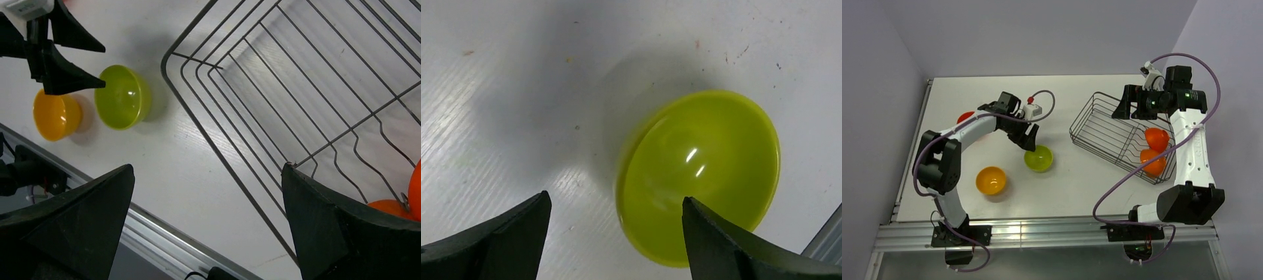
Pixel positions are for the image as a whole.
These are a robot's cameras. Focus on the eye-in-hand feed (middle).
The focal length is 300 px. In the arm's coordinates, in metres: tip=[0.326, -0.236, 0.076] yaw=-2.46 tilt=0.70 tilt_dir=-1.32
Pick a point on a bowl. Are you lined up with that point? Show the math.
Bowl: pixel (704, 172)
Going straight down, the gripper lands at: (589, 169)
Error right in the picture ≈ 0.083 m
Error up in the picture ≈ -0.004 m
Picture right, in the arm's axes = (cos(yaw), sin(yaw)) = (cos(-2.46), sin(-2.46)) = (-0.777, -0.630)
Picture up, in the arm's axes = (-sin(yaw), cos(yaw)) = (0.630, -0.777)
Move = error right × picture right + error up × picture up = 0.083 × (-0.777, -0.630) + (-0.004) × (0.630, -0.777) = (-0.067, -0.049) m
New position = tip + move = (0.326, -0.236) + (-0.067, -0.049) = (0.259, -0.285) m
Distance to move = √((-0.067)² + (-0.049)²) = 0.083 m
Lined up (within 0.02 m)? 0.083 ≥ 0.02, so no
